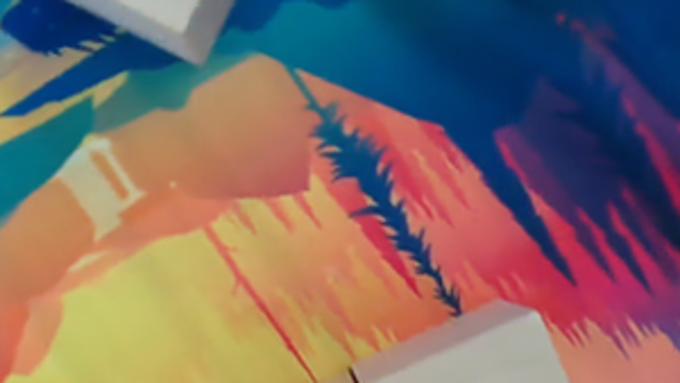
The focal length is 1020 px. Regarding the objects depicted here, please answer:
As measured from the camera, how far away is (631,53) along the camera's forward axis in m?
0.381

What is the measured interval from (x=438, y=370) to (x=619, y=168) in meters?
0.117

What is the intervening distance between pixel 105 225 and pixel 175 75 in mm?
59

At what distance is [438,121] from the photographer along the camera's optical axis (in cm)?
37.8

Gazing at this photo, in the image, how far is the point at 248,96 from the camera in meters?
0.376

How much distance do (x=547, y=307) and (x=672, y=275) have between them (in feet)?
0.160

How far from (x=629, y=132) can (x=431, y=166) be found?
0.074 metres

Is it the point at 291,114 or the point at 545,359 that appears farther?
the point at 291,114

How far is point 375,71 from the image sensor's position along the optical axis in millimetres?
378

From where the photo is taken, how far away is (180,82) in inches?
14.74

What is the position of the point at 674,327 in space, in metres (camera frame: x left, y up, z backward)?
(-0.126, -0.051, -0.378)

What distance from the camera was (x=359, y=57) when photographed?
37.8 centimetres

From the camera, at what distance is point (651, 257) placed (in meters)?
0.379

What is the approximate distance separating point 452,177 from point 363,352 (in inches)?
2.84

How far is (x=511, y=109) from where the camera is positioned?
0.379 m

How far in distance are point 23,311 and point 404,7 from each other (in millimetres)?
175

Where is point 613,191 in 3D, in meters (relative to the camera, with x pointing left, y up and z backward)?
(-0.102, 0.000, -0.379)

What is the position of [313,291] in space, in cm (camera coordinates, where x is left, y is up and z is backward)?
(1.0, -3.6, -37.2)

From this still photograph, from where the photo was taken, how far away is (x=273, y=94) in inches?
14.80

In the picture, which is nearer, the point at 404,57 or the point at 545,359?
the point at 545,359

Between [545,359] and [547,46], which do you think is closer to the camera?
[545,359]
